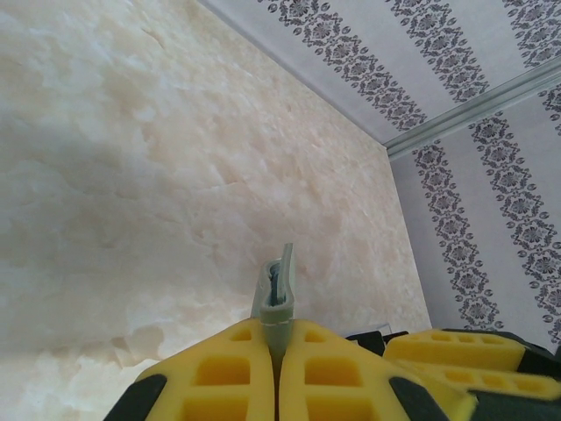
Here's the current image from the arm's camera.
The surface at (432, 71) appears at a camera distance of 66.8 cm.
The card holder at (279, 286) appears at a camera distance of 9.3 cm.
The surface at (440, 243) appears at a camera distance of 74.8 cm.
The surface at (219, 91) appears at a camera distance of 41.9 cm.
